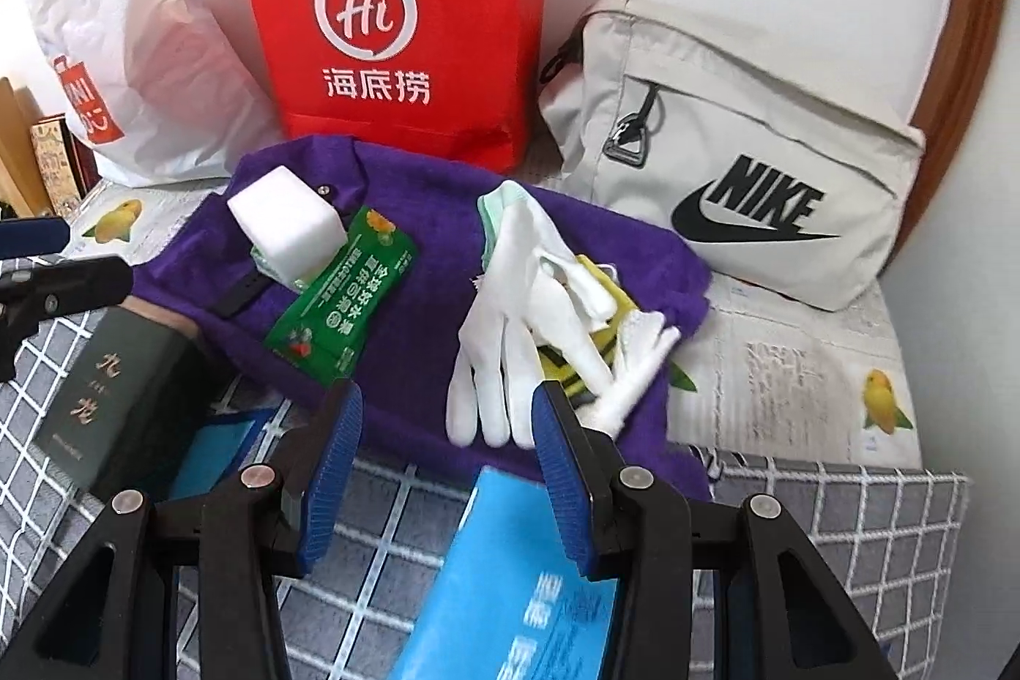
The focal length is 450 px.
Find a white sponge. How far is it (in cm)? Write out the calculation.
Position in the image: (285, 217)
Edge pixels: (257, 249), (323, 200)
Apparent span = √((323 - 257)² + (249 - 200)²) = 82 px
Real span ≈ 5.1 cm
Distance from the camera = focal length · real span / apparent span = 450 · 5.1 / 82 = 28.0 cm
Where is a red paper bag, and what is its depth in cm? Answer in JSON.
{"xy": [394, 20], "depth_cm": 28.9}
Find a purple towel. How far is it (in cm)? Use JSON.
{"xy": [412, 225], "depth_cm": 35.0}
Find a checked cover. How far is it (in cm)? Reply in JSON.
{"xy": [379, 517], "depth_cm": 21.5}
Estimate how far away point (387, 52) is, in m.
0.310
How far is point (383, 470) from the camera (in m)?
0.231
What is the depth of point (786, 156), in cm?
24.7
